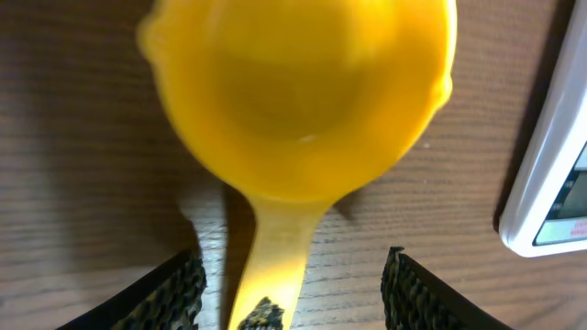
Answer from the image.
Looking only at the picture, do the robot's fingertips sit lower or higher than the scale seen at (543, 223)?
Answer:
lower
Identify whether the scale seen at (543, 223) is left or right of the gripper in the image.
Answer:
right
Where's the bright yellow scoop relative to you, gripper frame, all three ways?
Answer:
right 0.003 metres, then up 0.056 metres, then forward 0.019 metres
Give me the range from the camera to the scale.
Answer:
0.125 metres
